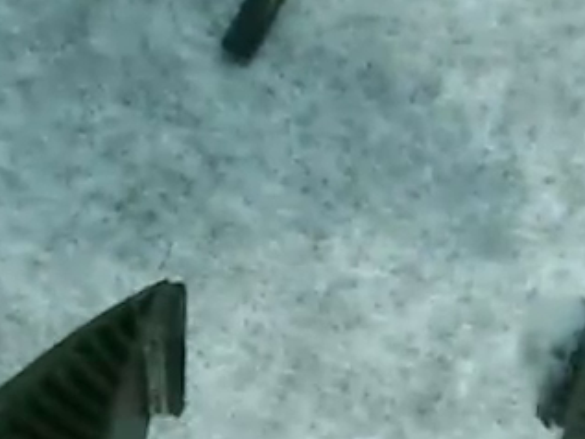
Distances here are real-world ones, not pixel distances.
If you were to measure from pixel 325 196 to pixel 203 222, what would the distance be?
0.065 ft

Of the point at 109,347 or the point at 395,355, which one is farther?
the point at 395,355

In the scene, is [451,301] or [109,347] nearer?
[109,347]

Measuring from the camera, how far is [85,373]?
104 mm

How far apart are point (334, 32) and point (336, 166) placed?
0.069 ft

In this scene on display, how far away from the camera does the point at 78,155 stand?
128mm

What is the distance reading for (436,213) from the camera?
0.441 feet

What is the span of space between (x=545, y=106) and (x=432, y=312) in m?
0.04

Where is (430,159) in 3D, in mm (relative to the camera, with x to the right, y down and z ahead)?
(22, -10, 133)

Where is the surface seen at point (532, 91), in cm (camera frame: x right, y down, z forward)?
(3.7, -2.0, 13.1)

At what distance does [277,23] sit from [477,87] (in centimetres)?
3.3

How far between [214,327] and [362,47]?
51mm

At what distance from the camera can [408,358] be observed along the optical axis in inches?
5.49

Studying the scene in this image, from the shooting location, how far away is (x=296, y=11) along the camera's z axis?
126 mm

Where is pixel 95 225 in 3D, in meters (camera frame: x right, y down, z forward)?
(-0.031, 0.001, 0.131)

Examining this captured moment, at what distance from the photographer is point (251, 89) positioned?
0.13 meters

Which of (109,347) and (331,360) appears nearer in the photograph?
(109,347)

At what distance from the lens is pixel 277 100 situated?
129mm

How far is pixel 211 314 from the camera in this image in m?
0.14

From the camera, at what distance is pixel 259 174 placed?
131 millimetres

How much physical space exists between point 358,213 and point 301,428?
3.7 cm
